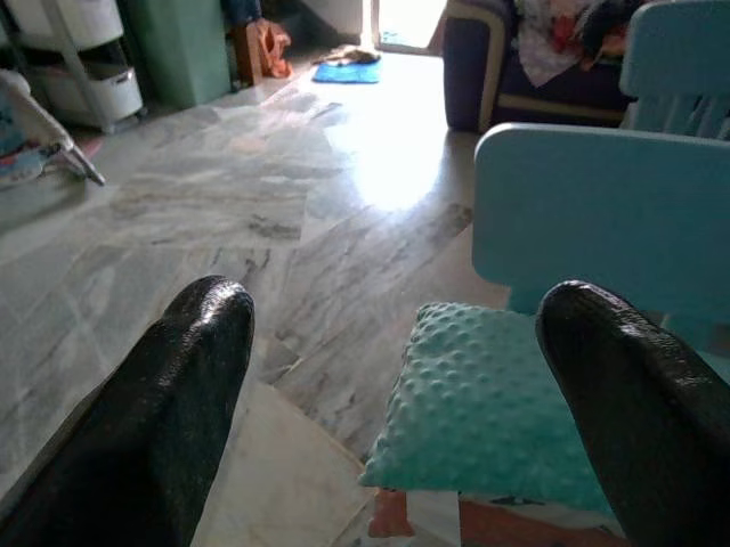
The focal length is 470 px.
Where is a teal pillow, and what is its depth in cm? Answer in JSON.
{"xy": [480, 422], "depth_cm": 44.8}
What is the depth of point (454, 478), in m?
0.439
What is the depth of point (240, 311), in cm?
9.4
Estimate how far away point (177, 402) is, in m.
0.065
